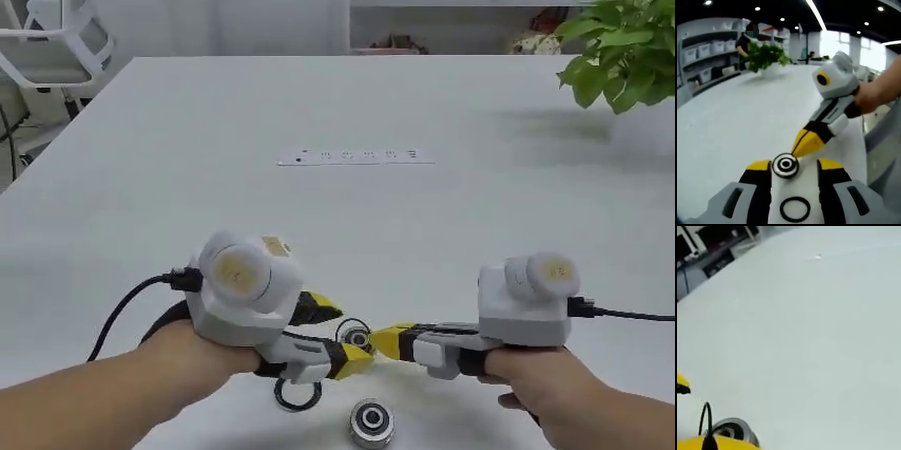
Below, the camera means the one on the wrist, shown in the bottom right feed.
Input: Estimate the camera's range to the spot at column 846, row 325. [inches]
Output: About 9.2 inches.
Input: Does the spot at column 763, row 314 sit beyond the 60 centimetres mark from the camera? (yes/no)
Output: no
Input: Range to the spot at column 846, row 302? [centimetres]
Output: It's roughly 27.1 centimetres from the lens.
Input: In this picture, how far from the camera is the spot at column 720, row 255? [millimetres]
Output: Its depth is about 1999 millimetres.
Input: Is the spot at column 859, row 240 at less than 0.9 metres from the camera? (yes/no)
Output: yes
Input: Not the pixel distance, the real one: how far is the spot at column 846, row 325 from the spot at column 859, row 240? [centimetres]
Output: Estimated: 33.9 centimetres.
